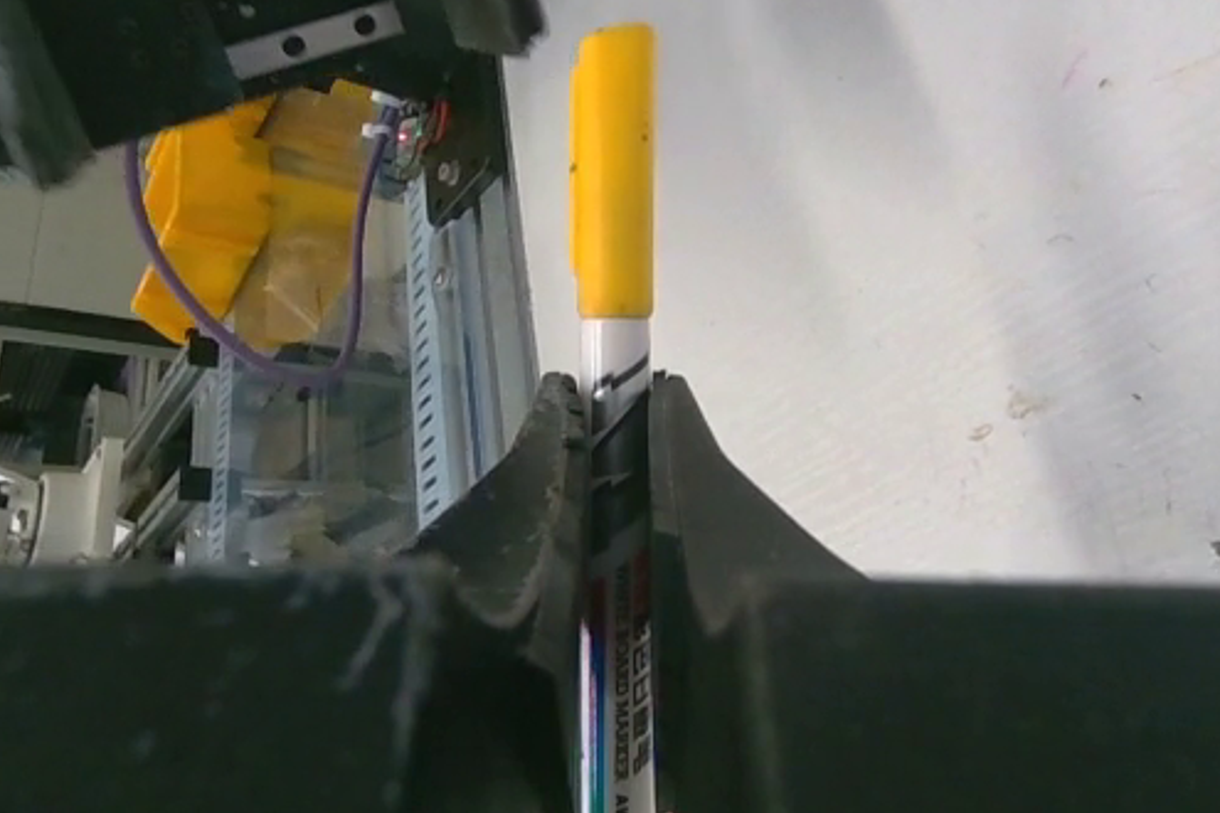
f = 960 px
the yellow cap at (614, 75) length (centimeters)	4.2
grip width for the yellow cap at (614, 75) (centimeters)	1.2
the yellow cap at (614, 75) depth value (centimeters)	13.7
